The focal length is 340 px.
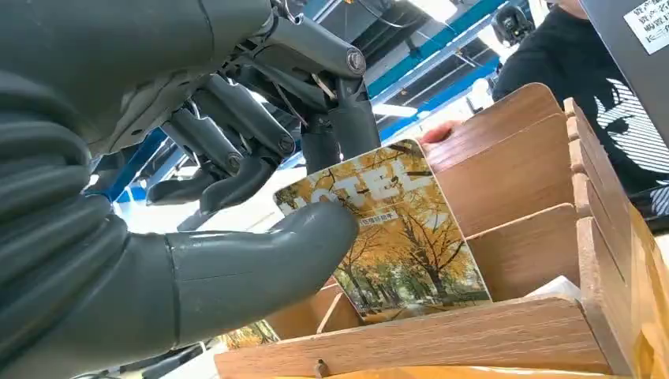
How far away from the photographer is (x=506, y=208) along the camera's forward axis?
0.17 metres

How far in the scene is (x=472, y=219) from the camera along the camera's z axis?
181 mm

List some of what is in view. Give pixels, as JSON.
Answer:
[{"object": "card", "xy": [394, 228]}]

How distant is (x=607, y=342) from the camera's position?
2.69 inches

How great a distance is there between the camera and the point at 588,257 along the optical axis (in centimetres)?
7.6

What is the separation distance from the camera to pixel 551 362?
0.250ft
